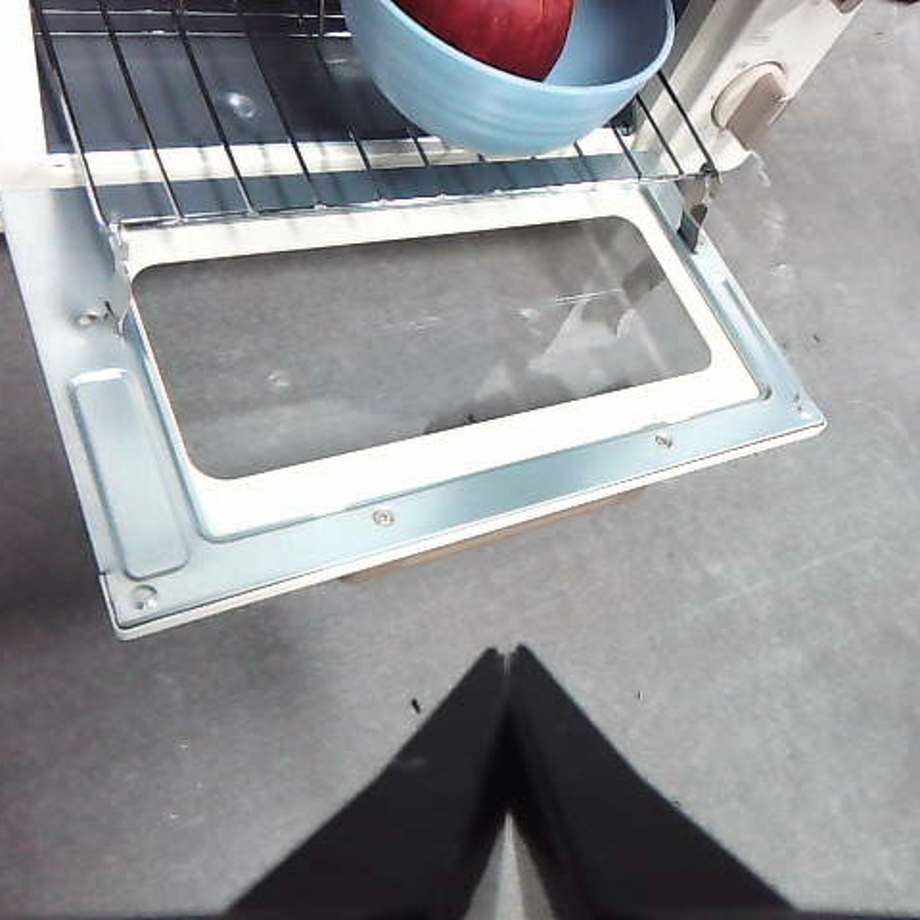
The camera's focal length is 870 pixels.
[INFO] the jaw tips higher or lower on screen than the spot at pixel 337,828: Higher.
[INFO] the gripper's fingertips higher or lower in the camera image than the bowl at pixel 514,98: Lower.
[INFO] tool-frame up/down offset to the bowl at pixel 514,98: 82 millimeters up.
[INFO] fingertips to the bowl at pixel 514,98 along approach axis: 211 millimeters.
